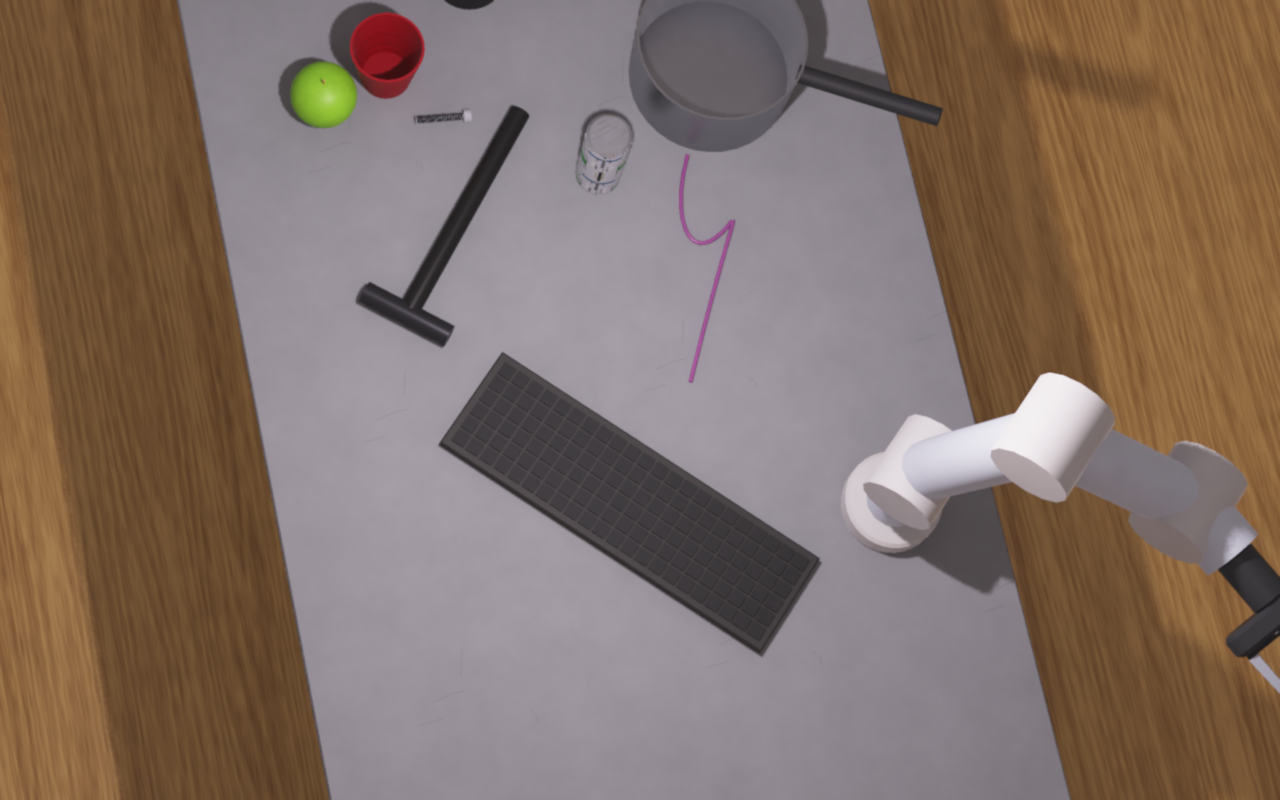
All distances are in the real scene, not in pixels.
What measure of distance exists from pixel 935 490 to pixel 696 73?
649 millimetres

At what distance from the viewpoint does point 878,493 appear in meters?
3.001

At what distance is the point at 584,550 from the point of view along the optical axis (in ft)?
10.232

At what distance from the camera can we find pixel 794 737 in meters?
3.091

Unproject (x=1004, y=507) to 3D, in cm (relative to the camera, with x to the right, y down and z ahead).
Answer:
(52.2, 15.4, 394.1)

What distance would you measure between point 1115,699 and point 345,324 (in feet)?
4.422

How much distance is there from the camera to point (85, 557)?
12.383ft

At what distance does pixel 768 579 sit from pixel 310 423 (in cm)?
54.9

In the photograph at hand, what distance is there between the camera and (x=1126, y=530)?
3953 millimetres

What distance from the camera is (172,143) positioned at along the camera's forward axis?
12.929 feet

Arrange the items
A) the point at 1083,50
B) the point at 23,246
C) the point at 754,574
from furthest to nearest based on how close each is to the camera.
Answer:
the point at 1083,50, the point at 23,246, the point at 754,574

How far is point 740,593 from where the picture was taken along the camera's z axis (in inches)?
122.39

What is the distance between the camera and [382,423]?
3130 millimetres

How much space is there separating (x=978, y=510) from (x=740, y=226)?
434 millimetres

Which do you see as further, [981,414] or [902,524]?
[981,414]

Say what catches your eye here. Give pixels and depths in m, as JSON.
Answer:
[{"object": "hammer", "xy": [447, 241], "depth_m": 3.168}]

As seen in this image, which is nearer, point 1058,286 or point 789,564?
point 789,564

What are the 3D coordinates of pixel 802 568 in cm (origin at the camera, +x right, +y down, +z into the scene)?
(18.5, 19.1, 312.4)
